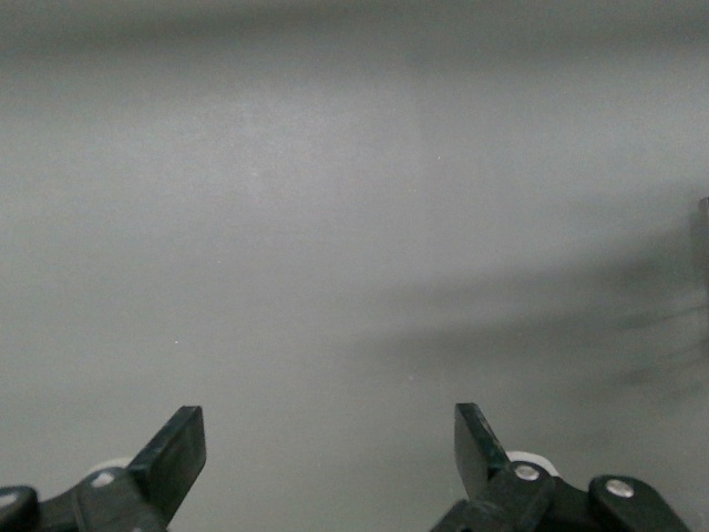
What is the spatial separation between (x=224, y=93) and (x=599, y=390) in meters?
0.63

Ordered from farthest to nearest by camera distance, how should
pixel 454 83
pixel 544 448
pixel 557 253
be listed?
pixel 544 448 → pixel 557 253 → pixel 454 83

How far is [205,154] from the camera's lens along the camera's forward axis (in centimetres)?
53.6

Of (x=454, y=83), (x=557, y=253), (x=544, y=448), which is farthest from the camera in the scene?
(x=544, y=448)

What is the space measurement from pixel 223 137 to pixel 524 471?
1.713ft

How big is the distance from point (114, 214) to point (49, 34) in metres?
0.22

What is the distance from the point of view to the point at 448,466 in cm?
60.9

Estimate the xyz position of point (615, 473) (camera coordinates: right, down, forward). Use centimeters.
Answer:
(37.0, 29.2, 61.1)

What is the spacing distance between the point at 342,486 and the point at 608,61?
2.162 ft

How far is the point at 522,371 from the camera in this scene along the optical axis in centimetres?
58.5

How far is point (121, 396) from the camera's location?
590 mm

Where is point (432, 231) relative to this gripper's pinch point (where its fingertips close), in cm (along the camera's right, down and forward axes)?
(10.6, -11.3, 38.8)

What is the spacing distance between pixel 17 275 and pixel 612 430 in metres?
0.84

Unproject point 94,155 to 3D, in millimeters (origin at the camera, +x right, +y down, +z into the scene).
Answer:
(-331, -145, 535)

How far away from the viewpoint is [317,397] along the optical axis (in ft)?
1.94

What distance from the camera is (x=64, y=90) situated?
522 millimetres

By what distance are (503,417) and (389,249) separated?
0.29 metres

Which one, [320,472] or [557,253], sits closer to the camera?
[557,253]

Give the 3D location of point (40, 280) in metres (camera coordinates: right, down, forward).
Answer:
(-0.419, 0.013, 0.562)

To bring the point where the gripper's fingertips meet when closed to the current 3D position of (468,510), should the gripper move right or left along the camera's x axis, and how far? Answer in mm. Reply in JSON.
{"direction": "right", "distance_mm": 32}

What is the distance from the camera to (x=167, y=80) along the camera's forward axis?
52.1cm

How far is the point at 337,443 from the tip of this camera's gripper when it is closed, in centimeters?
47.5

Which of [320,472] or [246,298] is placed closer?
[246,298]

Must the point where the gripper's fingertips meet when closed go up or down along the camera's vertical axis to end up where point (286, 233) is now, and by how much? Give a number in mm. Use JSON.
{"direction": "up", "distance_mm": 110}

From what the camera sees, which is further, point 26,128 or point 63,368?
point 63,368

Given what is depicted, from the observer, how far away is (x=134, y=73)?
1.704ft

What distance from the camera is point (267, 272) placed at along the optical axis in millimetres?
561
